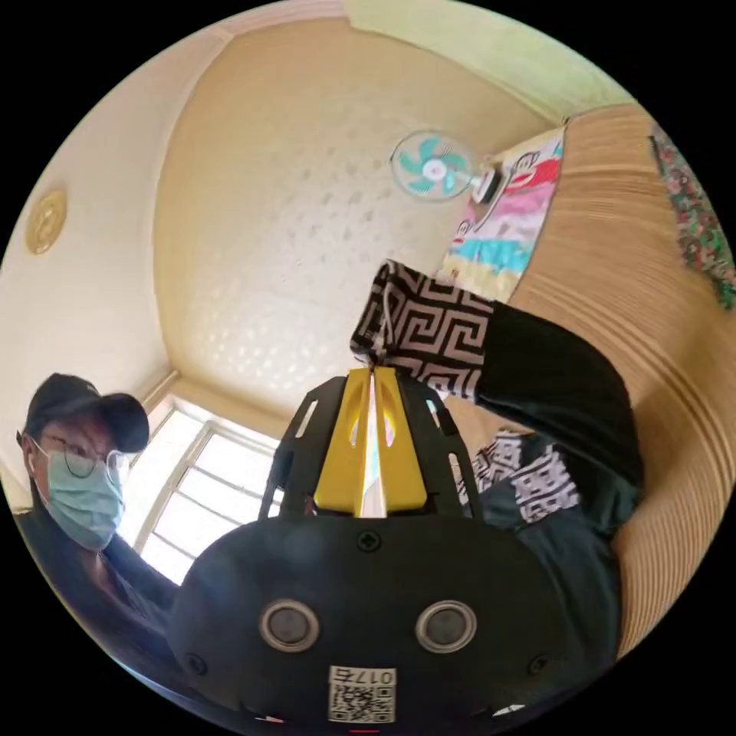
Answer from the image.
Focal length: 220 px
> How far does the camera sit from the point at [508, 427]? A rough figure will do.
0.43 metres
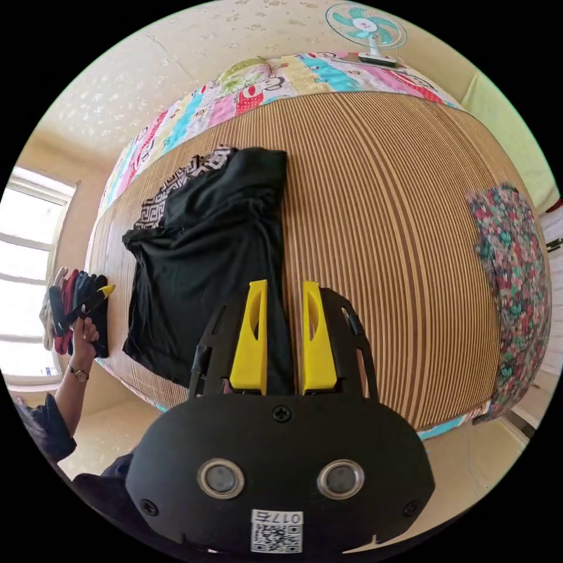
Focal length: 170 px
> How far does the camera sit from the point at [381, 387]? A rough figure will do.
0.20 metres
